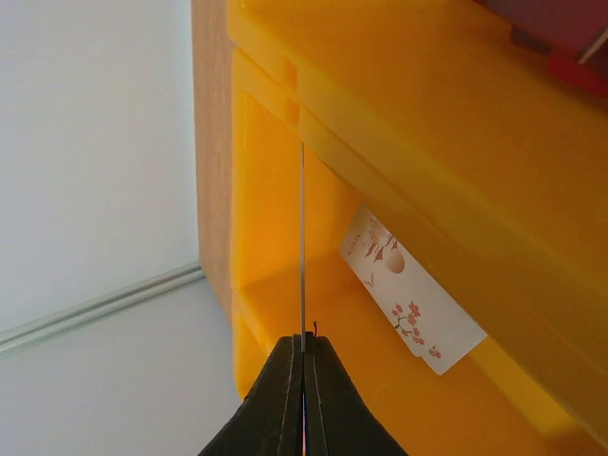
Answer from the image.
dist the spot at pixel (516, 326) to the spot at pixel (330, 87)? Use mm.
52 millimeters.

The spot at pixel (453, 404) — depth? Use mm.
150 millimeters.

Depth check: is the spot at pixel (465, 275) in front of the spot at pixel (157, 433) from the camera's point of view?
Yes.

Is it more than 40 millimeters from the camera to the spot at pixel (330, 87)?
Yes.

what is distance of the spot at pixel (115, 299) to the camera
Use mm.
646 millimeters.

